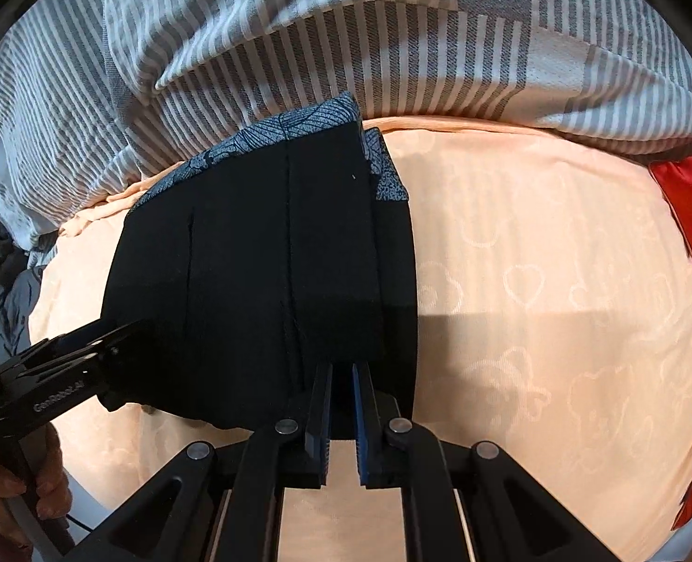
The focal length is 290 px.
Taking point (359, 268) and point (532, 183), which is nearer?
point (359, 268)

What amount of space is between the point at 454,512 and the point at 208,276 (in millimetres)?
152

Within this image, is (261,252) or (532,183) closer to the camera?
(261,252)

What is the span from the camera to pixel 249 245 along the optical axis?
0.458 ft

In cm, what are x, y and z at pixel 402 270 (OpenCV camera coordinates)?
(2.8, -0.5, 14.0)

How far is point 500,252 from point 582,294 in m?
0.071

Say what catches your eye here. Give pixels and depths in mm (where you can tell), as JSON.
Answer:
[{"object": "red cloth", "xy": [691, 243]}, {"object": "pants", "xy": [262, 284], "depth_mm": 132}]

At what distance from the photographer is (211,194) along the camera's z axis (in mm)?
164

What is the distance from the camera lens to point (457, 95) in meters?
0.182

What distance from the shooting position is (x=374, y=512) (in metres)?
0.136

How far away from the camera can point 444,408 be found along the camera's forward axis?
6.01 inches

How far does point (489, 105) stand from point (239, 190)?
209 mm

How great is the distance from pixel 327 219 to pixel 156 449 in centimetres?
27.4

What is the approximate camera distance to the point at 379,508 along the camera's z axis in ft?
0.448

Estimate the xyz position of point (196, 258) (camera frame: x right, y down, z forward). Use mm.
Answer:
(-88, -14, 154)

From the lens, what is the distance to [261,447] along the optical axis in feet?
0.210

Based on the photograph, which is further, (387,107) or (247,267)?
(387,107)

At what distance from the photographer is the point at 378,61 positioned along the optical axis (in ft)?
0.524
